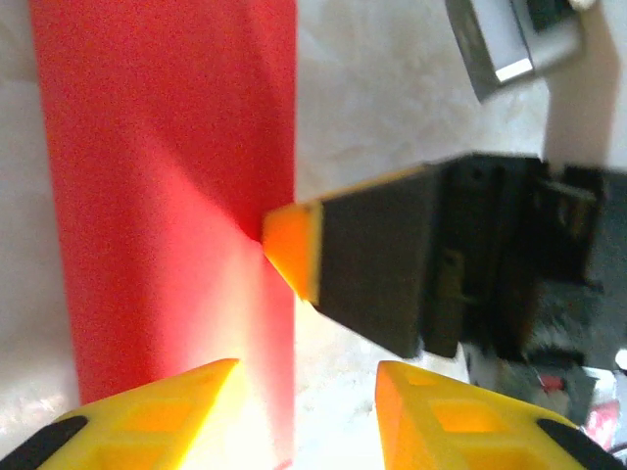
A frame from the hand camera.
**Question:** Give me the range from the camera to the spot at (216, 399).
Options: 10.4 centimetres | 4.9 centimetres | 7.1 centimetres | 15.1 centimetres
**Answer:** 7.1 centimetres

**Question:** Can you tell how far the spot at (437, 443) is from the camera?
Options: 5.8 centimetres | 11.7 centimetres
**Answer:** 5.8 centimetres

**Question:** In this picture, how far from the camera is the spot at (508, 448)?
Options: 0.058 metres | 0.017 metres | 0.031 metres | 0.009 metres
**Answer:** 0.058 metres

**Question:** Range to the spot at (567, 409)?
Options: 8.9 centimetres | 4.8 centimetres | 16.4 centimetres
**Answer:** 8.9 centimetres

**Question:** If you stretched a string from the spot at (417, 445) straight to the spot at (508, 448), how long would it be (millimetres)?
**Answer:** 14 millimetres.

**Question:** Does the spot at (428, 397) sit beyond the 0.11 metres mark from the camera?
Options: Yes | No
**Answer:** No

